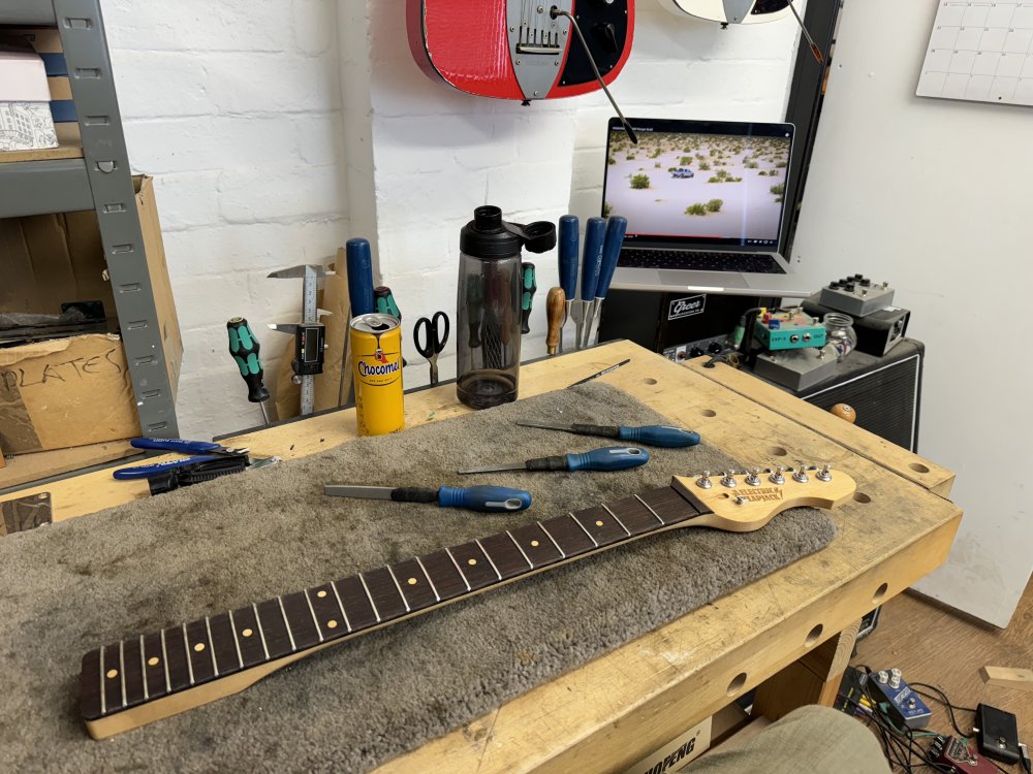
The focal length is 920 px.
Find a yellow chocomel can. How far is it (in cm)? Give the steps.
Position in the image: (377, 374)
Endpoints: (374, 314), (380, 434)
Span in the image = √((380 − 374)² + (434 − 314)²) = 120 px
Real span ≈ 13.1 cm
Depth = focal length × real span ÷ span in the image = 920 × 13.1 ÷ 120 = 100.4 cm
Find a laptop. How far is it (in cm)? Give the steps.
Position in the image: (701, 205)
Endpoints: (606, 133), (811, 292)
Span in the image = √((811 − 606)² + (292 − 133)²) = 259 px
Real span ≈ 40.6 cm
Depth = focal length × real span ÷ span in the image = 920 × 40.6 ÷ 259 = 144.2 cm
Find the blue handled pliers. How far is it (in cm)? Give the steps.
Position in the image: (176, 446)
Endpoints: (112, 474), (247, 449)
Span in the image = √((247 − 112)² + (474 − 449)²) = 137 px
Real span ≈ 14.5 cm
Depth = focal length × real span ÷ span in the image = 920 × 14.5 ÷ 137 = 97.4 cm
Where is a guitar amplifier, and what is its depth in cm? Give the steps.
Position in the image: (877, 390)
Endpoints: (759, 378), (920, 394)
Span in the image = √((920 − 759)² + (394 − 378)²) = 162 px
Real span ≈ 25.6 cm
Depth = focal length × real span ÷ span in the image = 920 × 25.6 ÷ 162 = 145.4 cm
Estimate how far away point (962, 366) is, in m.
1.62
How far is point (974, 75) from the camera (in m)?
1.46
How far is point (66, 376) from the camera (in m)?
0.92
